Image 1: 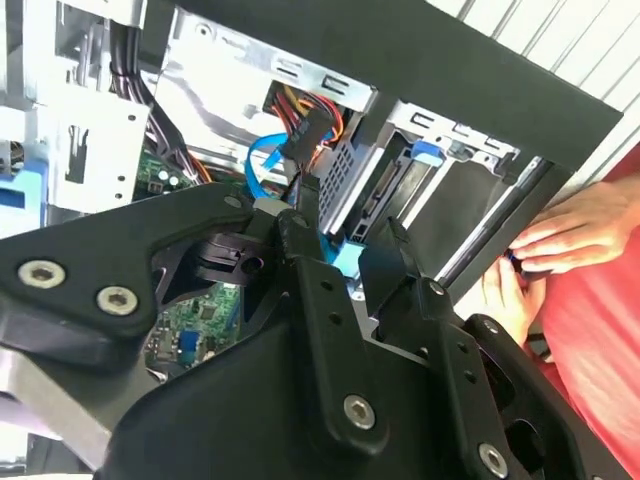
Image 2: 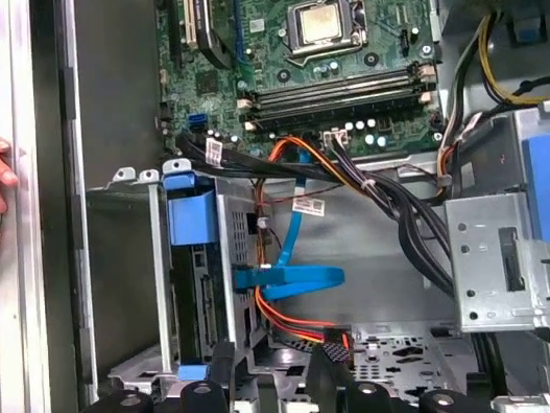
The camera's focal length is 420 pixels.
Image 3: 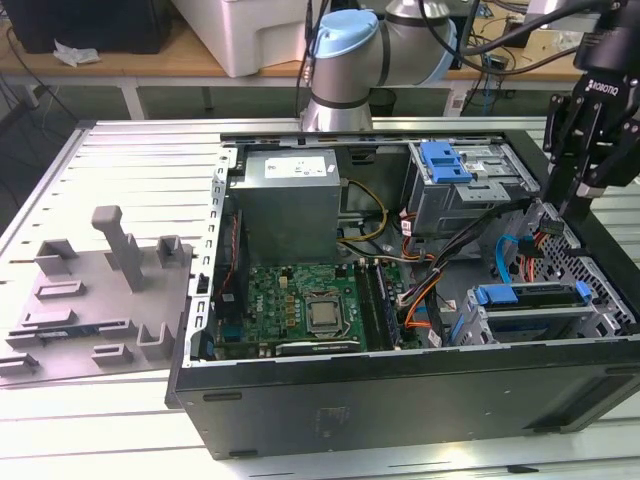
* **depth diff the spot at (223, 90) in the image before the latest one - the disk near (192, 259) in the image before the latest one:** 0.146 m
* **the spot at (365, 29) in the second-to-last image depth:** 0.353 m
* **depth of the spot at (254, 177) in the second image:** 0.314 m
